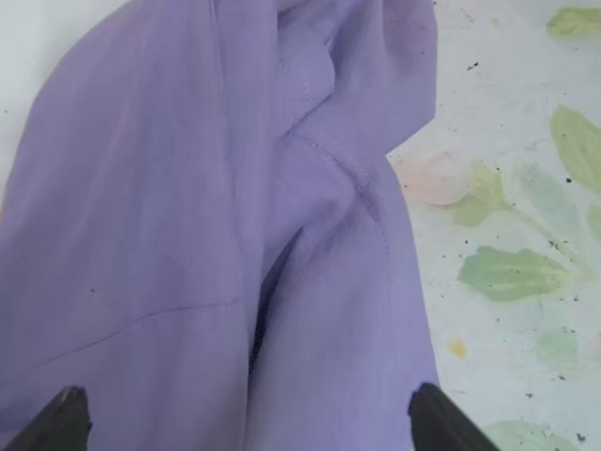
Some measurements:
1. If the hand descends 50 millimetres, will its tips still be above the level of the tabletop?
yes
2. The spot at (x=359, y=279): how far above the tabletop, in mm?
~65 millimetres
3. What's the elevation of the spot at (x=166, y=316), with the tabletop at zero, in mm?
~90 millimetres
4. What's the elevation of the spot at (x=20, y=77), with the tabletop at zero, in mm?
~120 millimetres
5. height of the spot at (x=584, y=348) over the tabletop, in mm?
~0 millimetres
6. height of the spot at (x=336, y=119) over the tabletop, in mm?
~82 millimetres
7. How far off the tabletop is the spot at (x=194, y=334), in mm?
~87 millimetres
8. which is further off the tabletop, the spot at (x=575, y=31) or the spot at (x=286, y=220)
the spot at (x=286, y=220)
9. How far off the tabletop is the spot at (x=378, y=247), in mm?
~68 millimetres
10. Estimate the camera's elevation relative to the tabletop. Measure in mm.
~238 millimetres
